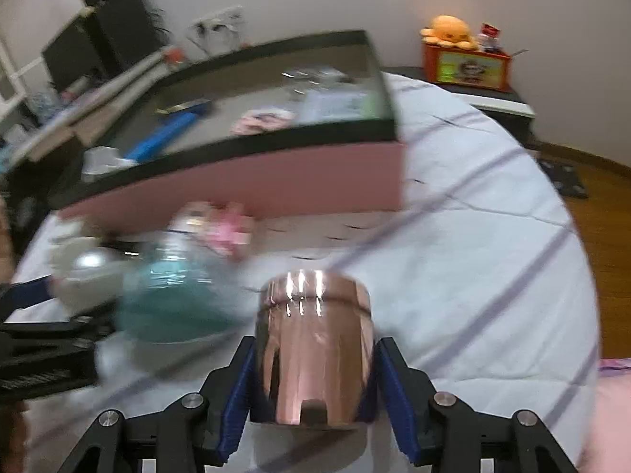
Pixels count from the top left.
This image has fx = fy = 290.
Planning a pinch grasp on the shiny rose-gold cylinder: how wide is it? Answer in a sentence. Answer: For the shiny rose-gold cylinder, the width is 3.9 cm.
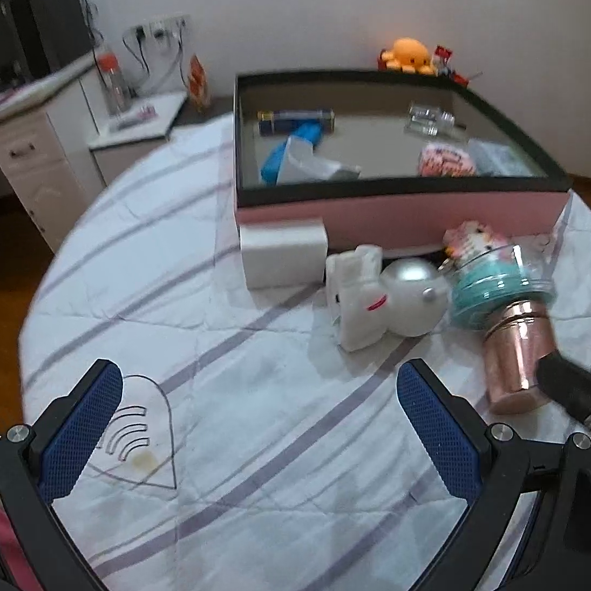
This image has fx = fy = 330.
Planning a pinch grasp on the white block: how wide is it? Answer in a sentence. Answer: For the white block, the width is 4.8 cm.
